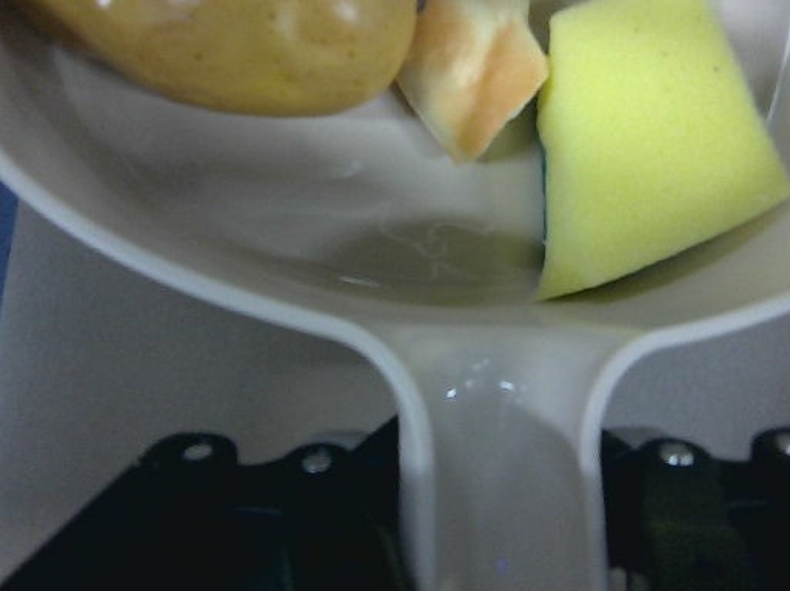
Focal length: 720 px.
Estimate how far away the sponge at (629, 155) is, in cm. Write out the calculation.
Physical size: about 6.6 cm
Edge pixels: (569, 8), (671, 255)
Size in the image = sqrt((671 - 569)^2 + (255 - 8)^2) = 267 px
Distance from the camera = focal length * physical size / size in the image = 720 * 6.6 / 267 = 17.8 cm
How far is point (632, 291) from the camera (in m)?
0.175
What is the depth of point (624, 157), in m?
0.173
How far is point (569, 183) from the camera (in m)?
0.176
